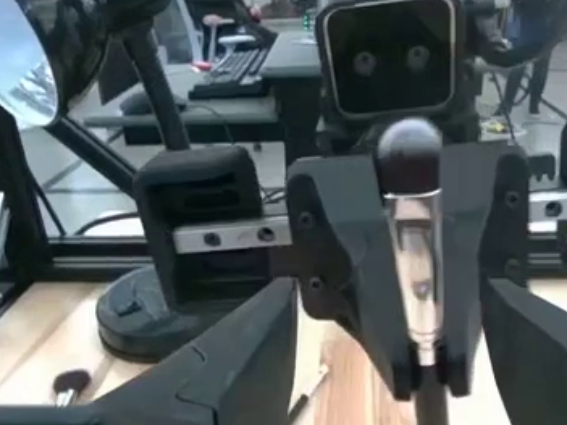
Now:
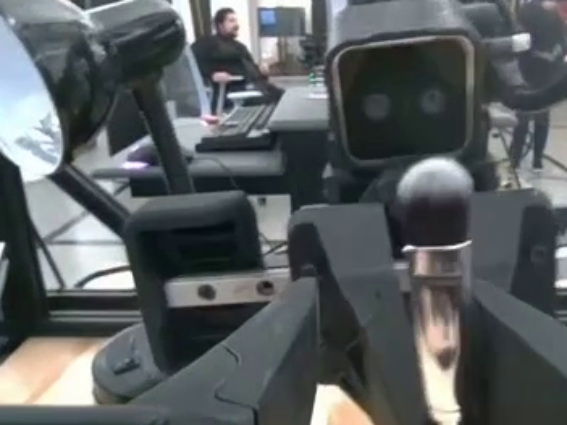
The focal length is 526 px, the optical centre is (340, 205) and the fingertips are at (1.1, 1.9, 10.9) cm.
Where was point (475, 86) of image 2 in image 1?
[457, 43]
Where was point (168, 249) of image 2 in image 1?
[175, 200]
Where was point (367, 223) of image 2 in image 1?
[357, 174]
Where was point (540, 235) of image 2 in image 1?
[513, 181]
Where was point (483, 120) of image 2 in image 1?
[466, 75]
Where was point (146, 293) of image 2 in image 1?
[156, 241]
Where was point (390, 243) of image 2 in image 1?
[378, 192]
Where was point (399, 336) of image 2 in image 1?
[386, 277]
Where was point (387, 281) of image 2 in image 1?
[376, 226]
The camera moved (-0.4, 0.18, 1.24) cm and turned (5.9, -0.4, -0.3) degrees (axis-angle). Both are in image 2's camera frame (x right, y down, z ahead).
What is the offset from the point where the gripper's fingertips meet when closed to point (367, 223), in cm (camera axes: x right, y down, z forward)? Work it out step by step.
Same point in image 1: (357, 174)
Lens distortion: small
Corrected for the turn = (357, 174) rotated by (-5.9, 0.4, 0.3) degrees = (361, 228)
Shift in x = 361 - 367 = -6 px, too small to triangulate
Depth by eye ~ 14.8 cm
Right of the camera = (x - centre x) * depth / focal length = (367 - 340) * 14.8 / 526 = 0.8 cm
Down from the camera = (y - centre y) * depth / focal length = (223 - 205) * 14.8 / 526 = 0.5 cm
Offset = (right, down, depth) - fingertips = (0.8, 0.5, 14.8) - (1.1, 1.9, 10.9) = (-0.3, -1.4, 3.9) cm
Between the fingers? no
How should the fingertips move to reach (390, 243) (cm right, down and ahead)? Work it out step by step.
Same point in image 1: (378, 192)
Lens distortion: small
Corrected for the turn = (378, 192) rotated by (-5.9, 0.4, 0.3) degrees = (382, 246)
Shift in x = 382 - 390 = -8 px, too small to triangulate
Depth by eye ~ 14.3 cm
Right of the camera = (x - centre x) * depth / focal length = (390 - 340) * 14.3 / 526 = 1.4 cm
Down from the camera = (y - centre y) * depth / focal length = (243 - 205) * 14.3 / 526 = 1.0 cm
Offset = (right, down, depth) - fingertips = (1.4, 1.0, 14.3) - (1.1, 1.9, 10.9) = (0.3, -0.9, 3.4) cm
Between the fingers? no
